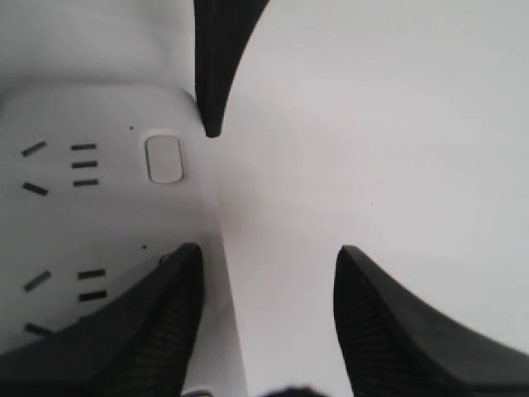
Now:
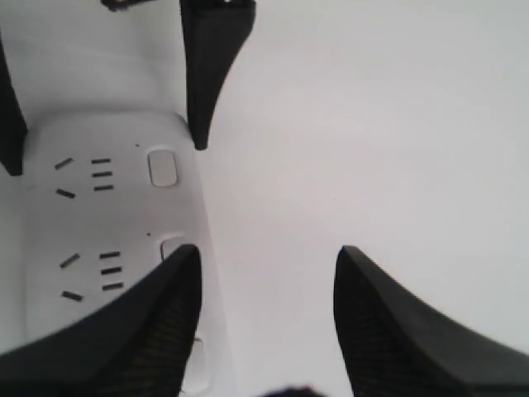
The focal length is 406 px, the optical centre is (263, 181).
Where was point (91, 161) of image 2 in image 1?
[70, 147]
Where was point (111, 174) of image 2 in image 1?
[97, 164]
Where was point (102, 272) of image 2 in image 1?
[80, 298]
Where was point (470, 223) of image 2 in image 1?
out of view
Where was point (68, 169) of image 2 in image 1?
[39, 157]
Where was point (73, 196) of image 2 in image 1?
[46, 193]
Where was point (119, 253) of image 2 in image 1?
[104, 271]
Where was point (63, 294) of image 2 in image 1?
[26, 328]
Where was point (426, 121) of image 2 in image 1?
[480, 110]
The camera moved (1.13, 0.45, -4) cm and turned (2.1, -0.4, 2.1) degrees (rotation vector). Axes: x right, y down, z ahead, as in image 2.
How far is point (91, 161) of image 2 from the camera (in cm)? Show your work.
Match in image 1: (70, 147)
Lens distortion: small
With the camera's turn undone = (70, 147) rotated by (-2.1, 0.4, -2.1) degrees = (73, 169)
Shift in x = 73 - 91 = -18 px
Pixels from centre = 73 - 263 = -190 px
Depth = (focal length * move right - pixels from centre * move ahead) / shift = (406 * 1.13 - (-190) * (-4)) / (-18) = (458.78 - 760) / (-18) = -301.22 / (-18) = 16.7 cm
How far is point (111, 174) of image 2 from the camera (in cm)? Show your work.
Match in image 1: (97, 164)
Lens distortion: small
With the camera's turn undone = (97, 164) rotated by (-2.1, 0.4, -2.1) degrees = (100, 185)
Shift in x = 100 - 111 = -11 px
Pixels from centre = 100 - 263 = -163 px
Depth = (focal length * move right - pixels from centre * move ahead) / shift = (406 * 1.13 - (-163) * (-4)) / (-11) = (458.78 - 652) / (-11) = -193.22 / (-11) = 17.6 cm
